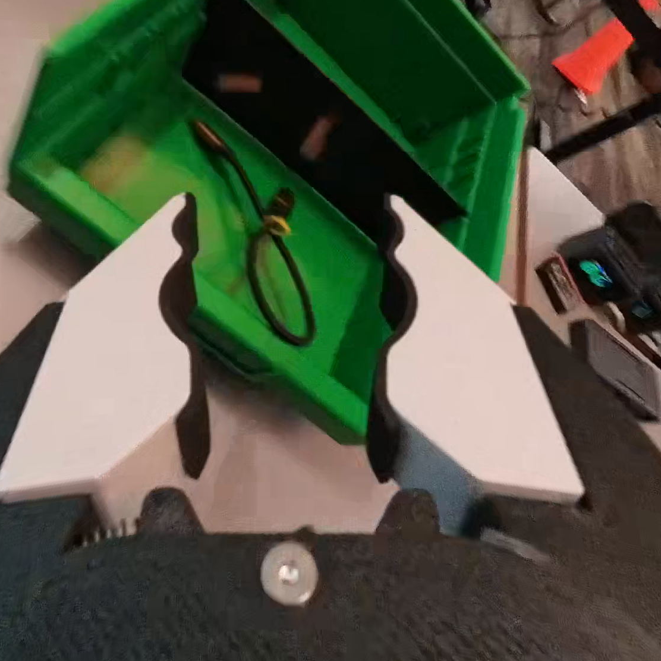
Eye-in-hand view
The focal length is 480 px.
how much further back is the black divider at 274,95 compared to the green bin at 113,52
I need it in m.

Around 0.098 meters.

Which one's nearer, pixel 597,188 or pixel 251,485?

Pixel 251,485.

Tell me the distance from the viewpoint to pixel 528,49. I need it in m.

Around 2.625 meters.

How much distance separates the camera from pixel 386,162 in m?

Around 0.286 meters.

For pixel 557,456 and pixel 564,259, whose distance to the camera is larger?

Pixel 564,259.

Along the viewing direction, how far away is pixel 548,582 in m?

Around 0.057 meters.

